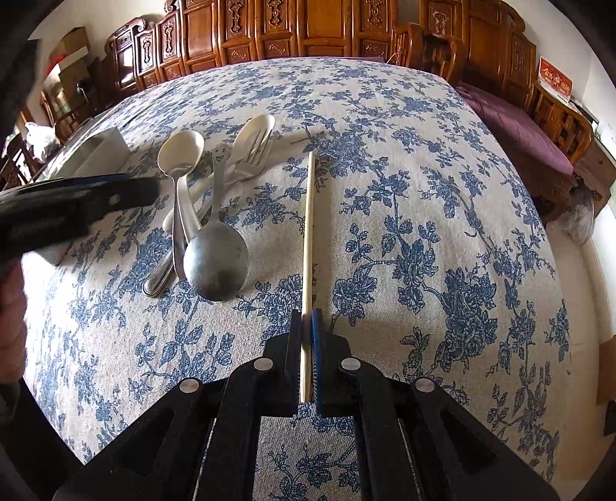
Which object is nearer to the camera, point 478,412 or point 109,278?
point 478,412

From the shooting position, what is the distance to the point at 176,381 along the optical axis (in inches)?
4.47

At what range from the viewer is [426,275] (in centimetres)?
13.9

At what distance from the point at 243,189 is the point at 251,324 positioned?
0.114 meters

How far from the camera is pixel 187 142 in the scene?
20.6 centimetres

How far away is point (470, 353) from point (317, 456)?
106 mm

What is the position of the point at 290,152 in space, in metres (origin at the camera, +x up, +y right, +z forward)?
(0.102, -0.015, 0.210)

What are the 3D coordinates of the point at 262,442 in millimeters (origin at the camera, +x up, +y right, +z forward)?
(-96, -23, 96)

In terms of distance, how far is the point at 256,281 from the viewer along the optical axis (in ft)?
0.475

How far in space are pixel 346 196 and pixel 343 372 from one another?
0.137m

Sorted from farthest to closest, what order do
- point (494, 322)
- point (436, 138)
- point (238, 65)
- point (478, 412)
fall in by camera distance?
point (238, 65), point (436, 138), point (494, 322), point (478, 412)

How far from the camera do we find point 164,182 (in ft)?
0.679

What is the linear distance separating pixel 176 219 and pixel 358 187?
0.144 m

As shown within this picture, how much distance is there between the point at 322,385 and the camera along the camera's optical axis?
6.8 centimetres

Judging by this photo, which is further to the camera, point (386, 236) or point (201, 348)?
point (386, 236)

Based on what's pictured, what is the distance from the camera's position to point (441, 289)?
0.133 metres

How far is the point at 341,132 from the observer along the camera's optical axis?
0.226 metres

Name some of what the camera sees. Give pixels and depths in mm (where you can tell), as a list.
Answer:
- fork (250,162): 202 mm
- large spoon (216,258): 141 mm
- purple-cushioned bench (516,123)
- pale chopstick (308,231): 156 mm
